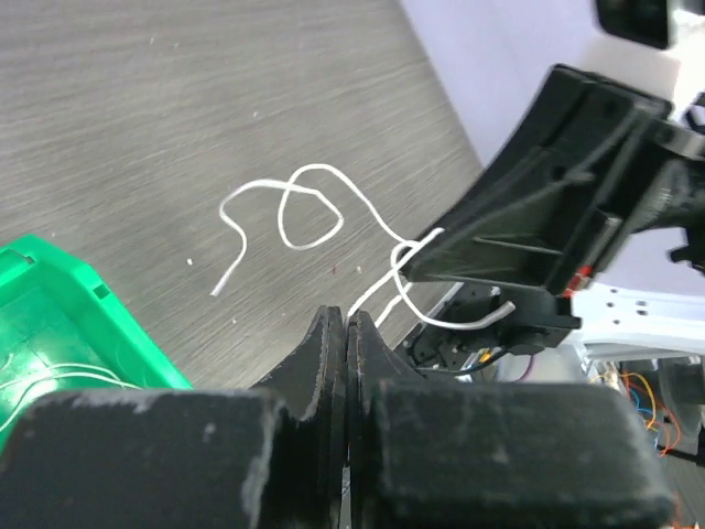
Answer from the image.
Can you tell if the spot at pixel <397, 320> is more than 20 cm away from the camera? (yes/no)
yes
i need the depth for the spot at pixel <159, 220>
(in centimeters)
34.7 cm
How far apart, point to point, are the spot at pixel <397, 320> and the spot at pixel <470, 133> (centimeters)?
39.3 cm
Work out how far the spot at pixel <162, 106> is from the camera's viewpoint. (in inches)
14.6 in
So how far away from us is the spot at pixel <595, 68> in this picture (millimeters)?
202 mm
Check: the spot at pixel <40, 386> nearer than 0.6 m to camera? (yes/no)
yes
